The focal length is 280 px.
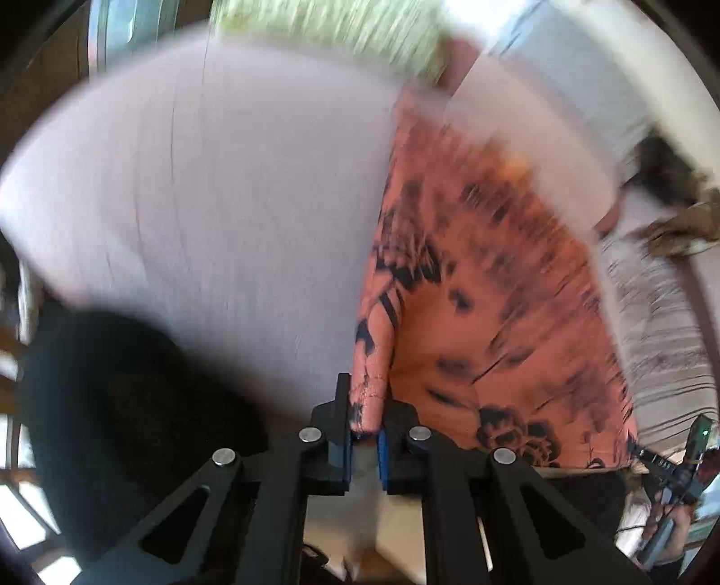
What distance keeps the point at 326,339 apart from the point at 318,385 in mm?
46

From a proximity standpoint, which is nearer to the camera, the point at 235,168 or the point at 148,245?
the point at 148,245

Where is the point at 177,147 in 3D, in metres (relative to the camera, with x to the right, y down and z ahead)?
(-0.215, -0.190, 0.231)

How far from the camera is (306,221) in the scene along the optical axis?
0.927 ft

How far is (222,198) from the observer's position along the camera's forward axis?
9.76 inches

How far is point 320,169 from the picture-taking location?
0.300m

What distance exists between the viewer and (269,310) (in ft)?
0.830

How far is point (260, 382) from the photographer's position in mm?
238

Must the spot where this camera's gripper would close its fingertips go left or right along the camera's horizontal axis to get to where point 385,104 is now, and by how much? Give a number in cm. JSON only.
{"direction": "right", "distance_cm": 4.3}

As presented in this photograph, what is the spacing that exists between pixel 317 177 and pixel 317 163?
0.075 ft

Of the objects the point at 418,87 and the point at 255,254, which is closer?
the point at 255,254

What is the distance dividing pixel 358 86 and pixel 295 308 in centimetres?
39.6

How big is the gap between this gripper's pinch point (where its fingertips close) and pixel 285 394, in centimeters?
14.1

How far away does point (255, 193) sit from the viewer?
0.264m

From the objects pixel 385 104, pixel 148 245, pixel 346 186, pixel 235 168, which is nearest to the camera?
pixel 148 245

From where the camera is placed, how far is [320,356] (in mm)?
265

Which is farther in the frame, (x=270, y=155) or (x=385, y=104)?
(x=385, y=104)

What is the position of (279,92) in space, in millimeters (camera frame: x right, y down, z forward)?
(-116, -313, 296)

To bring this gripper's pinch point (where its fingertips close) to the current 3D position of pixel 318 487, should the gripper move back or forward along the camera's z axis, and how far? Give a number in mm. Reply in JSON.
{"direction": "back", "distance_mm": 63}

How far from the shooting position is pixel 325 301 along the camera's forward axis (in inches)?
10.90

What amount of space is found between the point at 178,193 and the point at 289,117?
17.8cm

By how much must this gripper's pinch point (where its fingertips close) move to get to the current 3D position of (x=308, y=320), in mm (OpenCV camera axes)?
(-51, -23, 136)

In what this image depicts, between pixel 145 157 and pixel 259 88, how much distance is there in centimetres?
18.9

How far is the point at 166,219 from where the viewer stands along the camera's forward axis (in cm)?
22.2

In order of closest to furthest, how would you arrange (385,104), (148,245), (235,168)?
(148,245) < (235,168) < (385,104)

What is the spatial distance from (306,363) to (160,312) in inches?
5.95

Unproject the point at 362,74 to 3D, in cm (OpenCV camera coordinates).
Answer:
(0.5, -42.7, 37.2)
